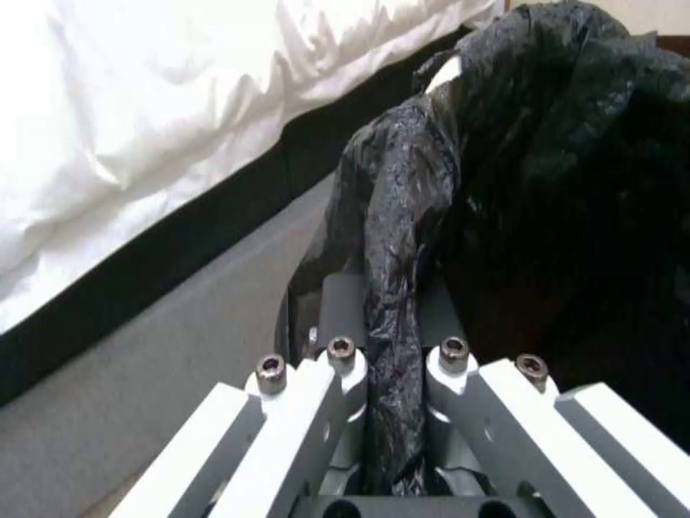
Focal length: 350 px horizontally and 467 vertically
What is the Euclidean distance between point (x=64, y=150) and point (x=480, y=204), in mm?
Just about 334 millimetres.
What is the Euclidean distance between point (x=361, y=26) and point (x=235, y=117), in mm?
Just about 246 millimetres.
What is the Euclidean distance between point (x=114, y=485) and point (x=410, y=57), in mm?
Just about 757 millimetres.
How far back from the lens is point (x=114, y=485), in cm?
It's 48.6 centimetres away.
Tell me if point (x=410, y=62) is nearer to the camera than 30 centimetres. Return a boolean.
false
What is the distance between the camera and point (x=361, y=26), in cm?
Somewhere near 54.6 centimetres.
